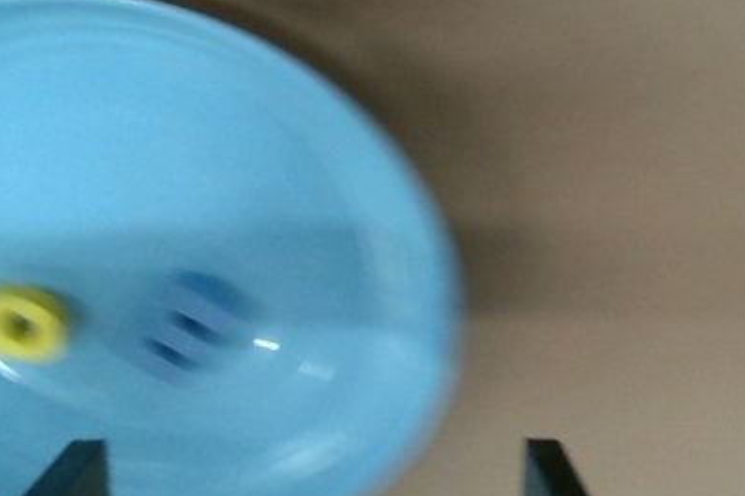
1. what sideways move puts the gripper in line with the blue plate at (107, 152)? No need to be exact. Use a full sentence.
The off-center distance of the blue plate at (107, 152) from the gripper centerline is 0.06m to the left.
